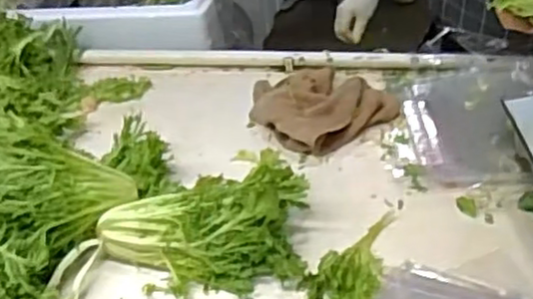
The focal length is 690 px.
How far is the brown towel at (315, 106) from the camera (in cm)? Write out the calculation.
Opposite edges: (249, 112), (400, 111)
True size ≈ 23.3 cm
Size in the image = √((400 - 249)² + (112 - 111)²) = 151 px
Distance = focal length · true size / size in the image = 690 · 23.3 / 151 = 106.5 cm
